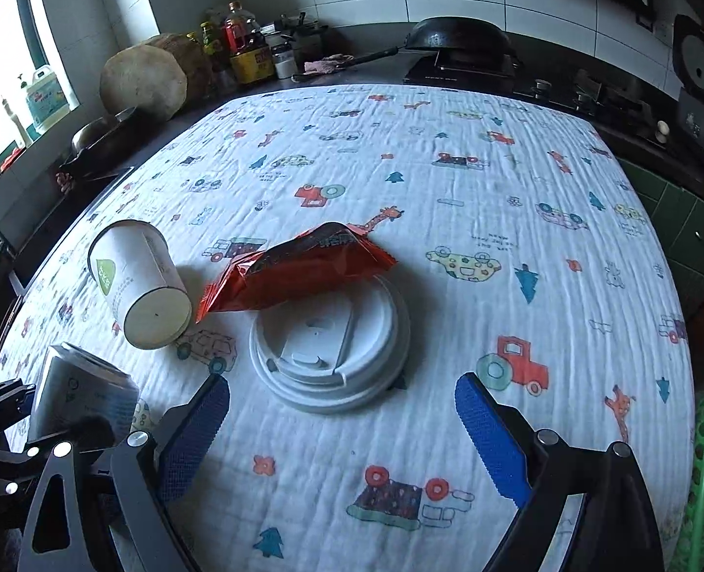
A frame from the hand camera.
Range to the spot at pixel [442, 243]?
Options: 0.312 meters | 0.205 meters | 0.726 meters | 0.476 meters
0.205 meters
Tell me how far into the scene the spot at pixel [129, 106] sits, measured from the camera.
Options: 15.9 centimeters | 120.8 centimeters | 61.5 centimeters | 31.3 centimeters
61.5 centimeters
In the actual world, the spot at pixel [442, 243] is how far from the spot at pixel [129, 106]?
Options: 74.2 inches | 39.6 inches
39.6 inches
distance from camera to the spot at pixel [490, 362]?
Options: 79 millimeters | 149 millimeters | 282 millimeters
149 millimeters
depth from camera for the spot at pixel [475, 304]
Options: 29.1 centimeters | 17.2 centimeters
17.2 centimeters
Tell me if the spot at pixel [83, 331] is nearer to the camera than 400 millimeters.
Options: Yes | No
Yes
